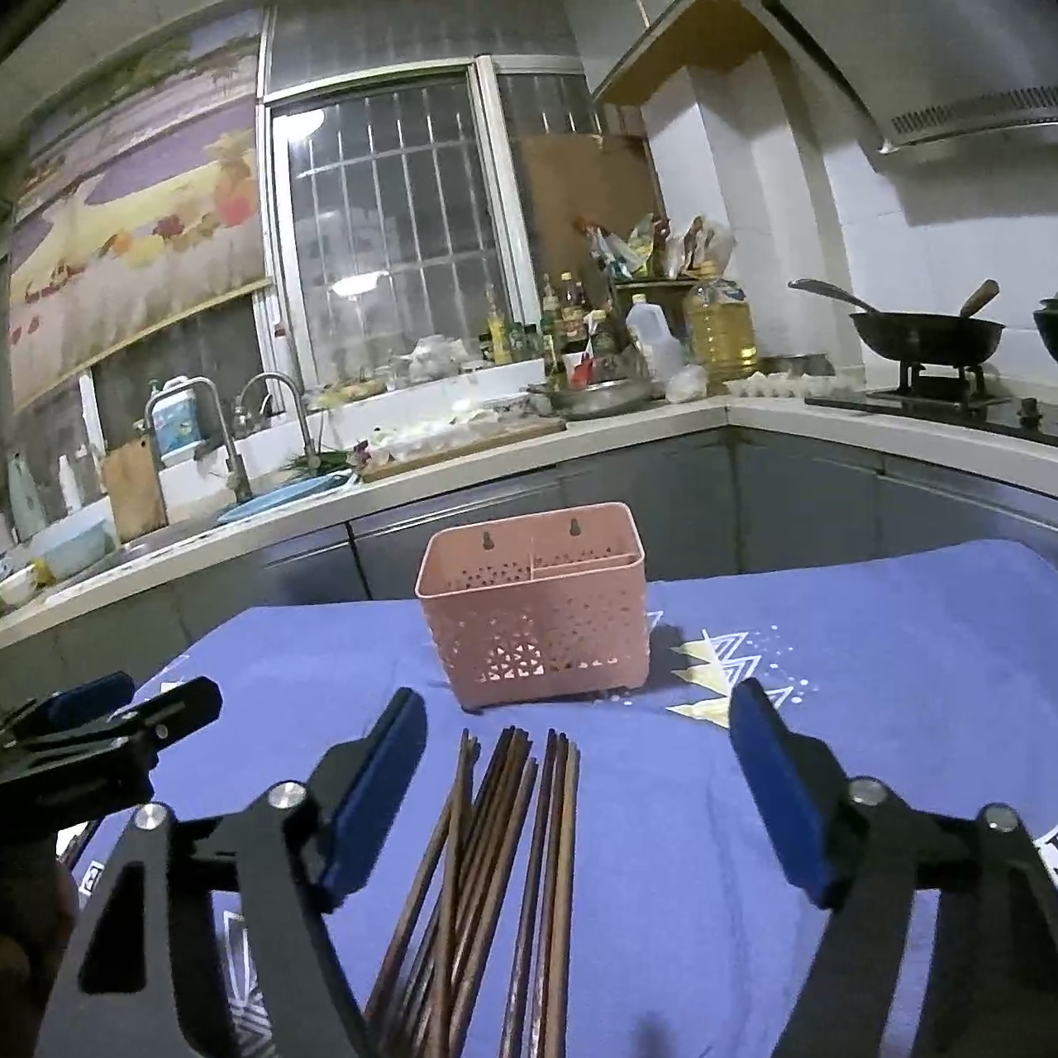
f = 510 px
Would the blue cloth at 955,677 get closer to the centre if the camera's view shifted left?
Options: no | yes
no
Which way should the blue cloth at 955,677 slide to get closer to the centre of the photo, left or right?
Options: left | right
left
